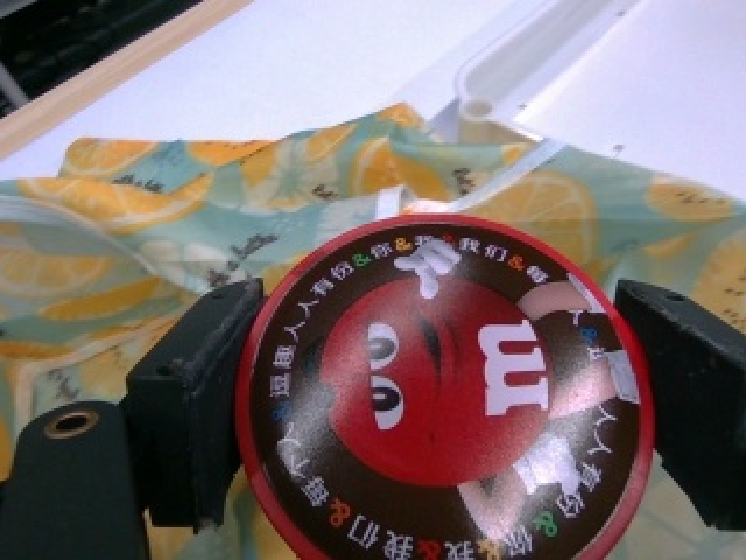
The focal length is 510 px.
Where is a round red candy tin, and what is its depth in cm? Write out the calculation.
Location: (446, 423)
Edges: (238, 387), (646, 387)
Apparent span = 646 - 238 = 408 px
True span: about 6.2 cm
Depth = focal length * true span / apparent span = 510 * 6.2 / 408 = 7.8 cm
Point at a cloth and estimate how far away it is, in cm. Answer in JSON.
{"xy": [59, 264], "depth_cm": 17.2}
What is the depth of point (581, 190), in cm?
16.4
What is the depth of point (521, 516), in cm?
6.9
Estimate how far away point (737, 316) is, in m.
0.134
